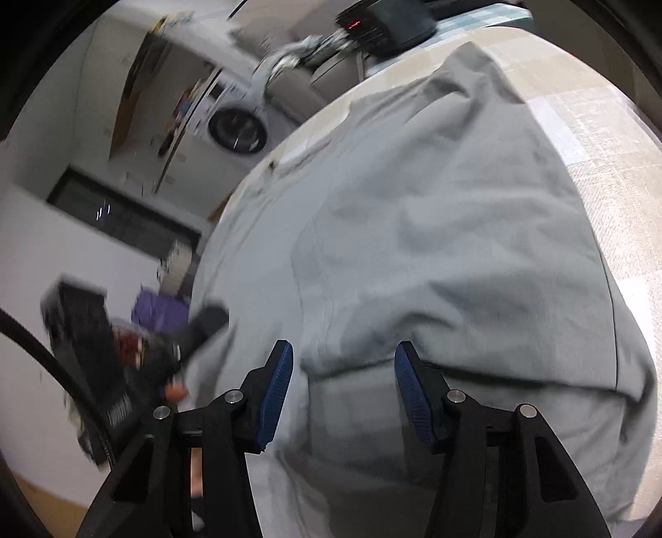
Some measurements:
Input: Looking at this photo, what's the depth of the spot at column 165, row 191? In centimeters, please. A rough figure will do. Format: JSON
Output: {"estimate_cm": 249}
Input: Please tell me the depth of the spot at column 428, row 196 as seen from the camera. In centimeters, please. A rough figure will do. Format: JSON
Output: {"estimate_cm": 15}
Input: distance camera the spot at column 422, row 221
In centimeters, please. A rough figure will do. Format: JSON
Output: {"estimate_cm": 14}
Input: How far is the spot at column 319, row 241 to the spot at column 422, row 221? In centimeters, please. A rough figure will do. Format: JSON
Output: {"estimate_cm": 9}
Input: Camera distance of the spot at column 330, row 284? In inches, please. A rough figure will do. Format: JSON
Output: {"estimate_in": 7}
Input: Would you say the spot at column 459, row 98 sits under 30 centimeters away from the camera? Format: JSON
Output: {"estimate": true}
